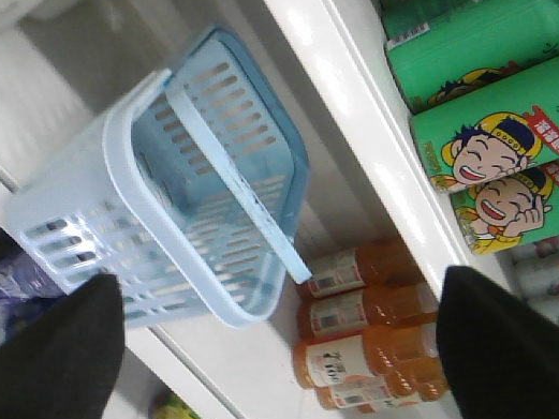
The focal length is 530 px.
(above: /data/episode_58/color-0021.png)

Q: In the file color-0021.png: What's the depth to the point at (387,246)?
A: 76.2 cm
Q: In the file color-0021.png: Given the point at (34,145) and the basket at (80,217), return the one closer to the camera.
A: the basket at (80,217)
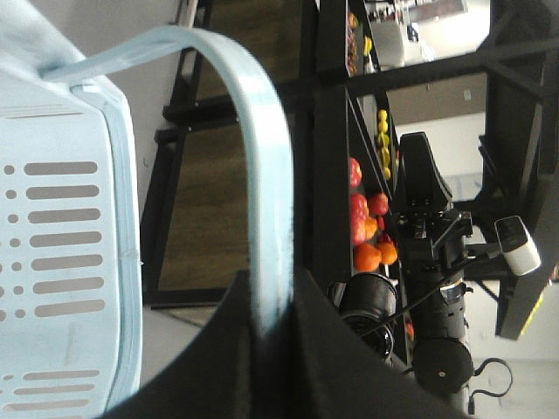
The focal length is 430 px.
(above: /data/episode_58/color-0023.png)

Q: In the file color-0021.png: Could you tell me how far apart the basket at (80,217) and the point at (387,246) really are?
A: 48.5 cm
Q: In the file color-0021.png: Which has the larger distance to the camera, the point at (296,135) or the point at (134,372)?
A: the point at (134,372)
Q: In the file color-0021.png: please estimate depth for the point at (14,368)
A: 8.2 cm
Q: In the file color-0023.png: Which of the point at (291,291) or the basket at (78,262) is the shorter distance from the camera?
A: the point at (291,291)
